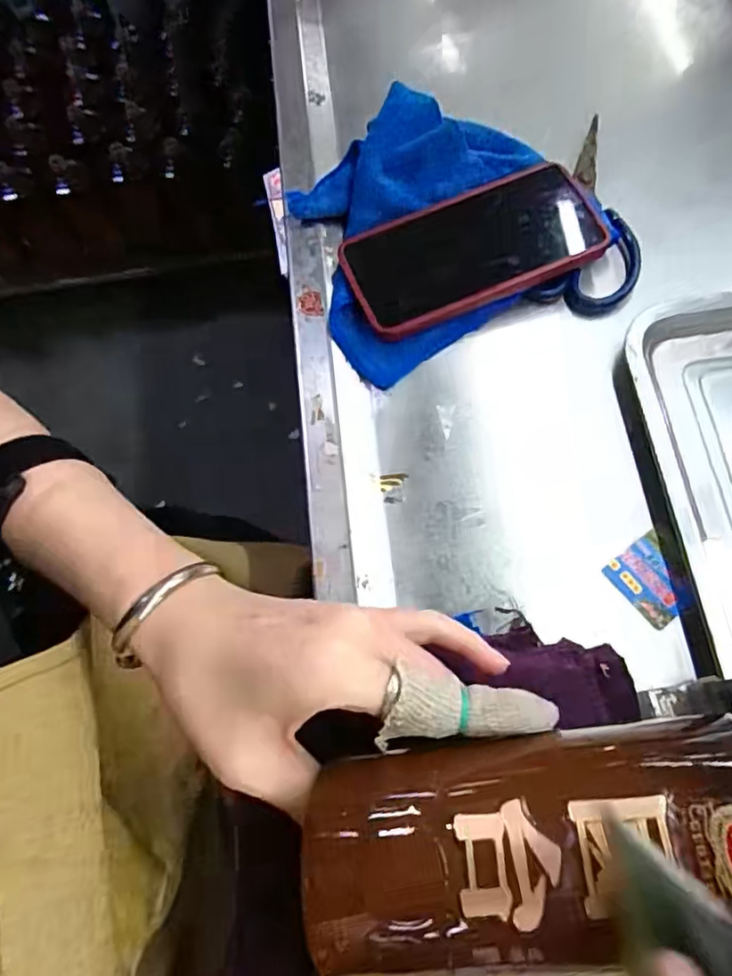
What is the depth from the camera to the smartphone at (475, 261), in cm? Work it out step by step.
Edge pixels: (355, 297), (593, 203)
Actual size across the view ~ 16.9 cm
Apparent size = sqrt((593 - 355)**2 + (297 - 203)**2) = 256 px
Focal length ~ 620 px
Distance from the camera = focal length * actual size / apparent size = 620 * 16.9 / 256 = 40.9 cm
